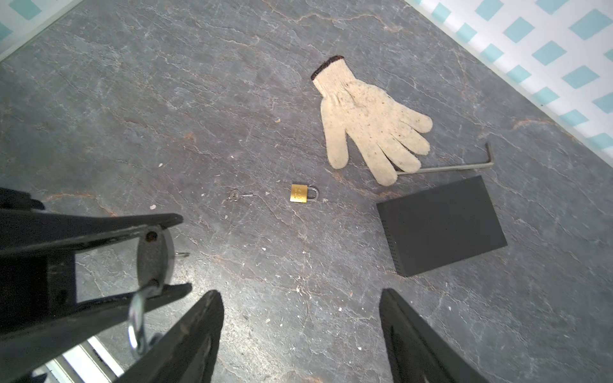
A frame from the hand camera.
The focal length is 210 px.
To tow the small key located at (235, 194) over to the cream knitted glove, which way should the robot drag it, right or left?

Right.

Is the small key located at (235, 194)'s center x pixel coordinate less than the cream knitted glove's?

Yes.

